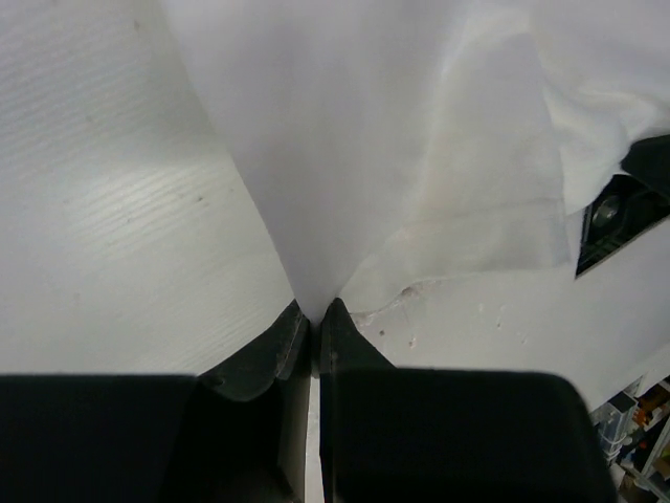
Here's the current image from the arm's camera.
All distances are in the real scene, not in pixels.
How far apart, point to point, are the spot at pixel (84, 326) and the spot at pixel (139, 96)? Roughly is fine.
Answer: 114 millimetres
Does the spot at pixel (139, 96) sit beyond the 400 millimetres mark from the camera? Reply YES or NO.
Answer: NO
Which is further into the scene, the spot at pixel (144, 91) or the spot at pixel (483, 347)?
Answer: The spot at pixel (483, 347)
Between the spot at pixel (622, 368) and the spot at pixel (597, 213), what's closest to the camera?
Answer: The spot at pixel (597, 213)
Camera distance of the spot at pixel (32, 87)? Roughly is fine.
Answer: 144 millimetres
